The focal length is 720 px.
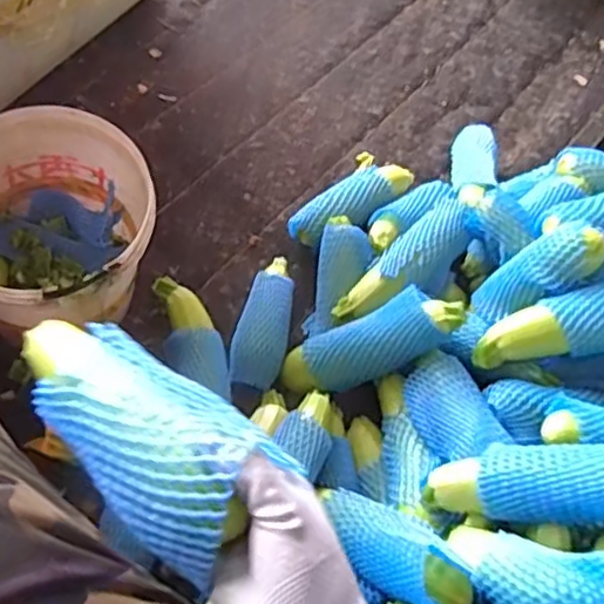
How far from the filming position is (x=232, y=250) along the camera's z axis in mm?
1079

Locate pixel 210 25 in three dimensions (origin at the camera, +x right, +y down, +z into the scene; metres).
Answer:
(-0.167, -0.510, 1.260)

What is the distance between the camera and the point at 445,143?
1.227 m

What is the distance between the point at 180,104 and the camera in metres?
1.175

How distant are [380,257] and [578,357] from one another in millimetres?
260

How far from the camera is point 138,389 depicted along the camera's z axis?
45.3 cm

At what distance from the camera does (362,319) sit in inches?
37.74

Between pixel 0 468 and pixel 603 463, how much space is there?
0.551m

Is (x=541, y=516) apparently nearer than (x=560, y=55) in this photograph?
Yes

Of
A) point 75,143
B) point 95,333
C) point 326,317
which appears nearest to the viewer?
point 95,333

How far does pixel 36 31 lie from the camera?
950mm

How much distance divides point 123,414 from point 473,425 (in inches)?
20.58

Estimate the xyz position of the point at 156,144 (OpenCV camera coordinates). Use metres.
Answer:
(-0.238, -0.259, 1.130)

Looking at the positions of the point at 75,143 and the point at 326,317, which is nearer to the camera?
the point at 75,143

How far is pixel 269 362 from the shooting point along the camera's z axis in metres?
0.986

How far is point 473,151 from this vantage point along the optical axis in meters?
1.172

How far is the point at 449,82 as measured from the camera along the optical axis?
132.3 cm

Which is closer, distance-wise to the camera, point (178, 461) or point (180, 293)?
point (178, 461)

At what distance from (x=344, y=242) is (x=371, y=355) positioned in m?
0.174

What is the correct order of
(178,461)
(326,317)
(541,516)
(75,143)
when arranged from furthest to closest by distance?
(326,317) → (75,143) → (541,516) → (178,461)

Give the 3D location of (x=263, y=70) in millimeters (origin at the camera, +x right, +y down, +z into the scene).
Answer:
(-70, -410, 1235)

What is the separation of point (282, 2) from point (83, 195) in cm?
58.5

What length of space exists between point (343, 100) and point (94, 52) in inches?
17.34
